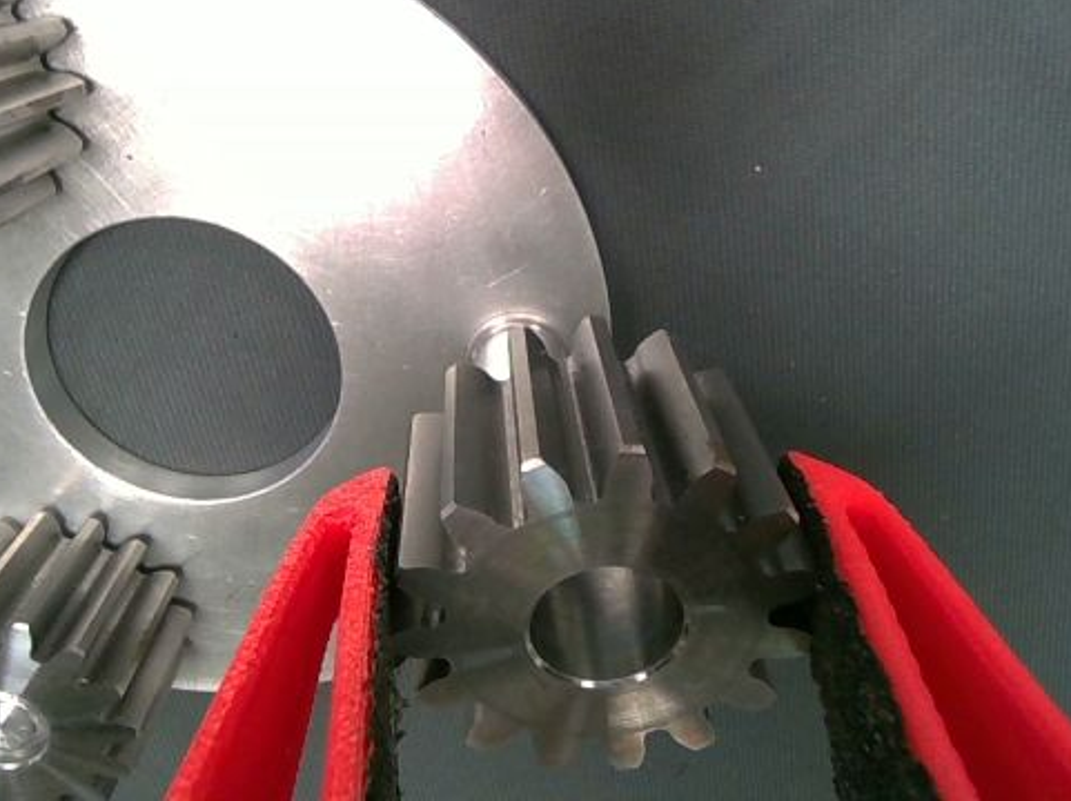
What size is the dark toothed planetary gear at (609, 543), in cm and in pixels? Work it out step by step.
Physical span ≈ 3.9 cm
Opposite edges: (403, 531), (803, 555)
Span in pixels = sqrt((803 - 403)^2 + (555 - 531)^2) = 401 px
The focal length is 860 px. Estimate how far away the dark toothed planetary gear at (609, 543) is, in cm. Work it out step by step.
Distance = focal length * physical span / span in pixels = 860 * 3.9 / 401 = 8.4 cm
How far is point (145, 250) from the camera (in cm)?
13.8
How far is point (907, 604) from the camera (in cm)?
7.6
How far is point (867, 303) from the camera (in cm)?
14.5
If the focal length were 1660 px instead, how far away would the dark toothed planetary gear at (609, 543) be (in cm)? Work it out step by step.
Distance = focal length * physical span / span in pixels = 1660 * 3.9 / 401 = 16.1 cm
